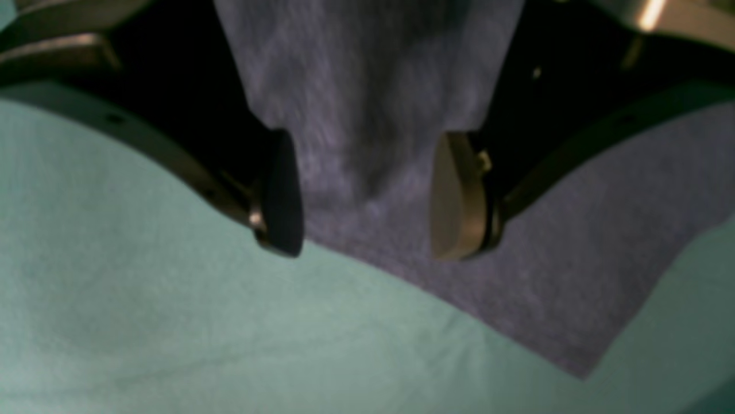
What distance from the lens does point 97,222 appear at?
13.8 centimetres

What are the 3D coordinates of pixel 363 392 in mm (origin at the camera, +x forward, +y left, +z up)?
(171, 0, -103)

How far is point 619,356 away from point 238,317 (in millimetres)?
225

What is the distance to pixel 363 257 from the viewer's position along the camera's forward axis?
0.147 m

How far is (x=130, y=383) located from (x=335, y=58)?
185mm

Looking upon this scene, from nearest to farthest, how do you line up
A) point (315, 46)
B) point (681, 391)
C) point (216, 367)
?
point (315, 46)
point (216, 367)
point (681, 391)

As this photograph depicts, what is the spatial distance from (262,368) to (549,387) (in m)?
0.168

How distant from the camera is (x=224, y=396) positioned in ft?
0.528

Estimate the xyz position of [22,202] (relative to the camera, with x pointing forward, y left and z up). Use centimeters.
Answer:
(13.3, 15.2, 0.2)

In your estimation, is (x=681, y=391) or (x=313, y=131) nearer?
(x=313, y=131)

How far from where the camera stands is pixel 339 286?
0.158 meters

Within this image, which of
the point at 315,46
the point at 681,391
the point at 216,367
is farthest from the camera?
the point at 681,391

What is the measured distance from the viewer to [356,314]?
0.530 feet

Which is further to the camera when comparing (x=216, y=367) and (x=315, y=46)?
(x=216, y=367)

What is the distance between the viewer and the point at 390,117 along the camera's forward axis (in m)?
0.135

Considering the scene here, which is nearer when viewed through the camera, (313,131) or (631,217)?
(313,131)

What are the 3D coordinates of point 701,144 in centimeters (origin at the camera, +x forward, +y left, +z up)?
(15.1, -16.8, 3.2)

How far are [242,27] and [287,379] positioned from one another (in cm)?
16.9

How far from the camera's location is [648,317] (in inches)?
7.26

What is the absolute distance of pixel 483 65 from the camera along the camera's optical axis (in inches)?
5.41

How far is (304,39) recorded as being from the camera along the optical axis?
0.406ft

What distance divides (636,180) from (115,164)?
252 mm

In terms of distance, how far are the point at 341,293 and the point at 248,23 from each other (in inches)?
5.08
